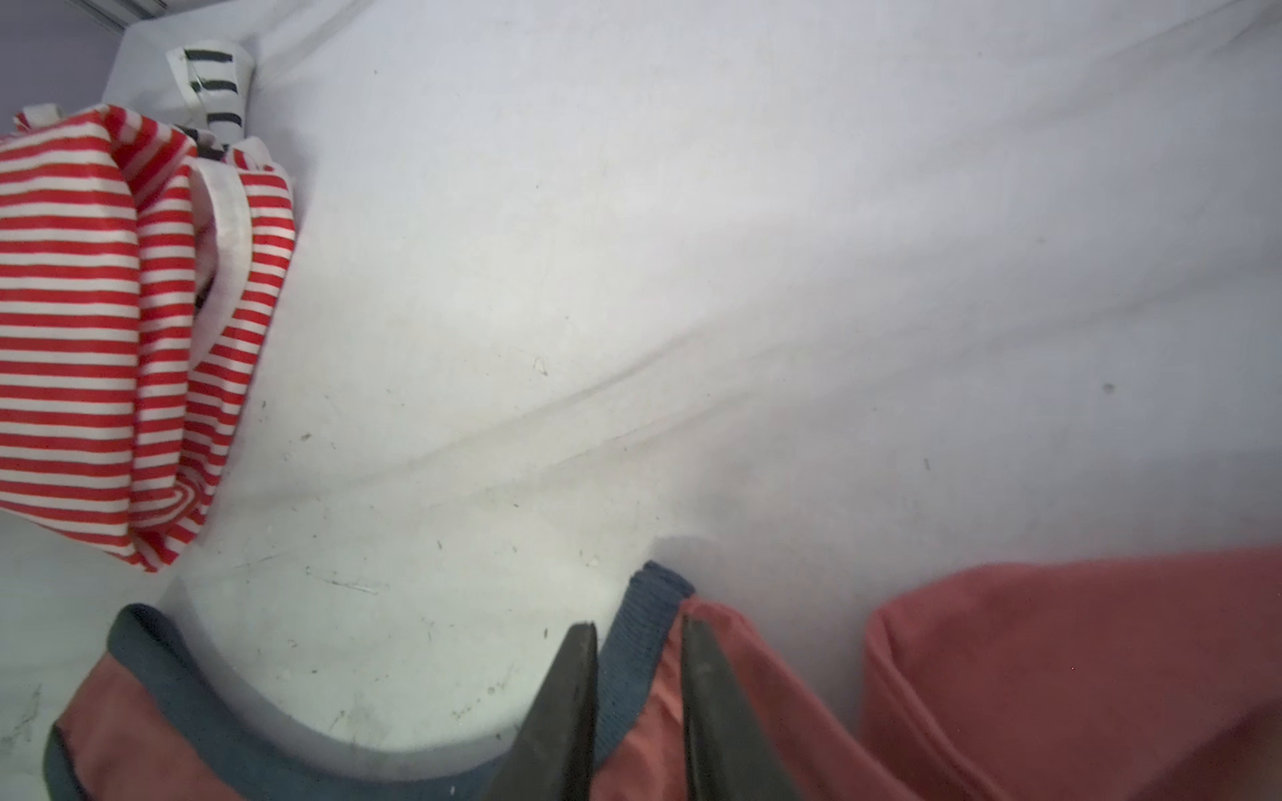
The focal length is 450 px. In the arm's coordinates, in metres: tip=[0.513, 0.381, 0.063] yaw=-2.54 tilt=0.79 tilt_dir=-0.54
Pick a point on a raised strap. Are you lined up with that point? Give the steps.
Raised strap: pixel (648, 609)
Going straight down, the gripper lands at: (677, 611)
Gap right in the image ≈ -0.009 m
Gap up in the image ≈ 0.000 m
Image right, in the arm's axes = (cos(yaw), sin(yaw)) = (cos(-2.54), sin(-2.54)) = (-0.824, -0.566)
Image up, in the arm's axes = (-sin(yaw), cos(yaw)) = (0.566, -0.824)
Move = gap right × image right + gap up × image up = -0.009 × (-0.824, -0.566) + 0.000 × (0.566, -0.824) = (0.007, 0.005) m
Goal = tip + move = (0.513, 0.381) + (0.007, 0.005) = (0.520, 0.386) m
Distance to move = √(0.007² + 0.005²) = 0.009 m
Lined up (within 0.02 m)? 0.009 < 0.02, so yes
